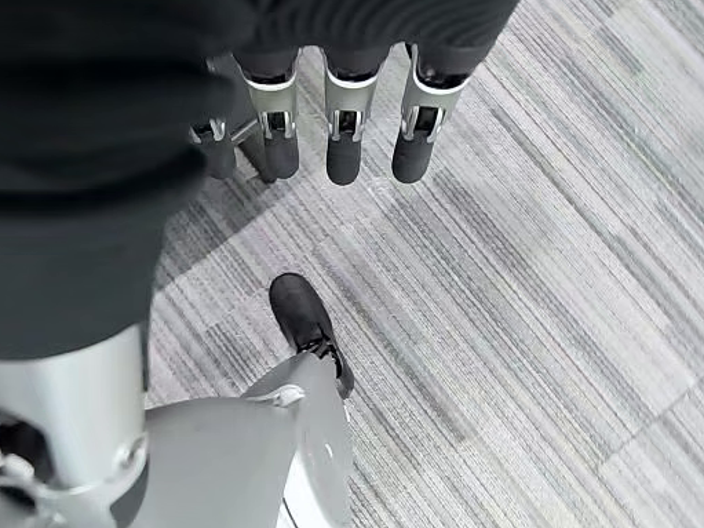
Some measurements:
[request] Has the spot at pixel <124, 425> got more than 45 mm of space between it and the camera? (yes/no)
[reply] yes
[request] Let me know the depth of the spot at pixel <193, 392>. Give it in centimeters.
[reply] approx. 58.0 cm
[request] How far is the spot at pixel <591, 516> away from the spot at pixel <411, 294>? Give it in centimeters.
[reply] approx. 36.4 cm
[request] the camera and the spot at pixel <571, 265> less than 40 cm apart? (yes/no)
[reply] no
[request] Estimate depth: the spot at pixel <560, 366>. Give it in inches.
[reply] approx. 23.9 in
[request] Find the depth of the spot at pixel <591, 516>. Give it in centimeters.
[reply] approx. 58.5 cm
